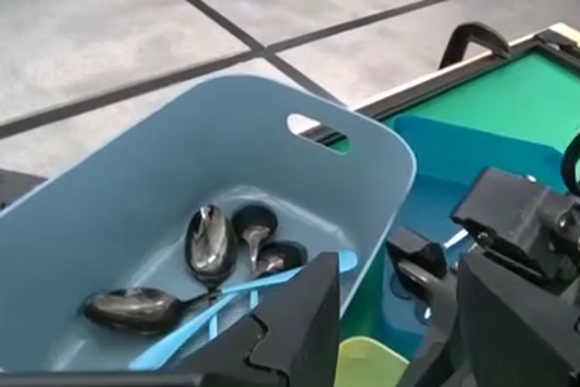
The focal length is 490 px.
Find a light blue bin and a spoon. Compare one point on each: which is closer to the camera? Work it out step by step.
Light blue bin: pixel (83, 240), depth ≈ 31.3 cm
Spoon: pixel (210, 237), depth ≈ 38.9 cm
Compare the depths: 31.3 < 38.9
Answer: light blue bin
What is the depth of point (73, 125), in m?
1.601
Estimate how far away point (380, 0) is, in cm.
275.5
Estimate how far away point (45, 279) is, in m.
0.292
